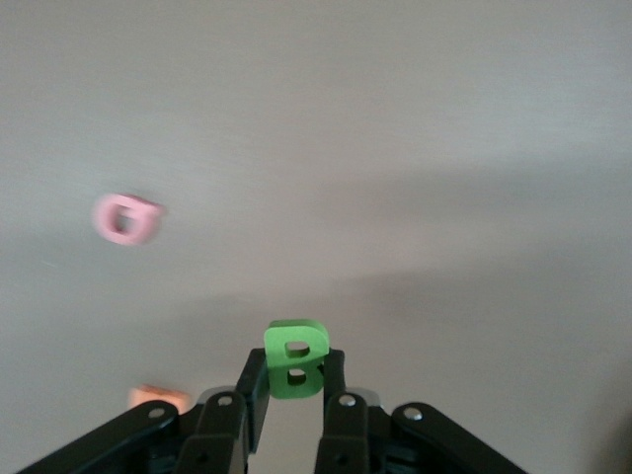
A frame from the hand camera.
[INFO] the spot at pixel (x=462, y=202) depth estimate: 25 centimeters
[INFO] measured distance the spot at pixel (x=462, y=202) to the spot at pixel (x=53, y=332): 29 centimeters
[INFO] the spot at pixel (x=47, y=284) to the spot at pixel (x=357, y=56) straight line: 26 centimeters
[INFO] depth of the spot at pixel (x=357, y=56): 24 centimeters
